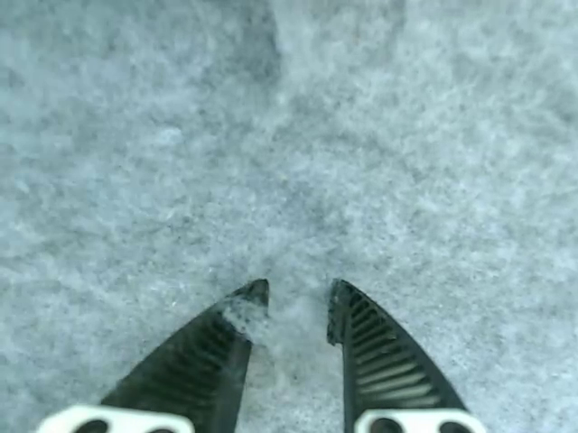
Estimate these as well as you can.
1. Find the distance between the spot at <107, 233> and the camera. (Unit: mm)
Somewhere near 118 mm.
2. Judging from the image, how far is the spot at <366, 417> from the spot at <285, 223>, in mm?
Straight line: 56 mm.
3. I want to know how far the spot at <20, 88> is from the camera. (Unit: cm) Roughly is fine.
Approximately 11 cm.
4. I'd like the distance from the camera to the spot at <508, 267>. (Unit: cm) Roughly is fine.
Looks like 12 cm.
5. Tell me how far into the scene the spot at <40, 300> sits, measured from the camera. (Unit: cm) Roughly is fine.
12 cm.
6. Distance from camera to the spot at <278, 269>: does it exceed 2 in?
Yes.
